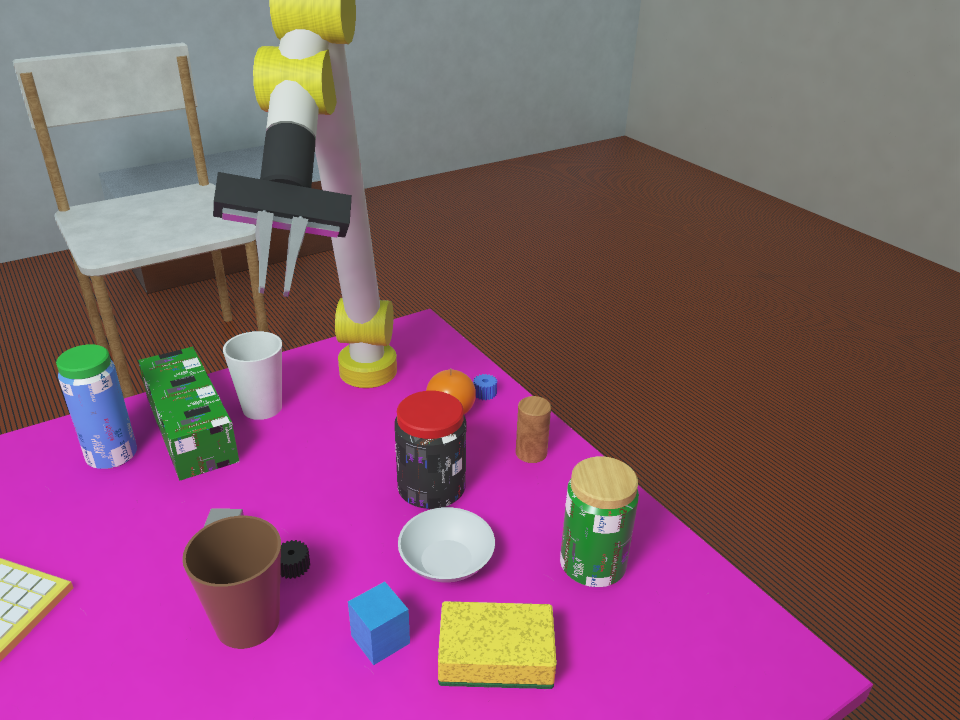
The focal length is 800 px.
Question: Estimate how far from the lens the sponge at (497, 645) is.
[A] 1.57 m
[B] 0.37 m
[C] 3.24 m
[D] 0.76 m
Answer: D

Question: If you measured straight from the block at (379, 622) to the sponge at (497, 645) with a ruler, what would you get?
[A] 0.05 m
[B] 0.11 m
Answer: B

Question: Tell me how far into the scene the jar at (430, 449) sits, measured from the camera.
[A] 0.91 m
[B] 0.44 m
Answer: A

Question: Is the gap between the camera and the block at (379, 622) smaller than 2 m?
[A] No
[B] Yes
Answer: B

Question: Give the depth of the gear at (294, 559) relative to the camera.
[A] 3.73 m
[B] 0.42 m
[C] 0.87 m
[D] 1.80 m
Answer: C

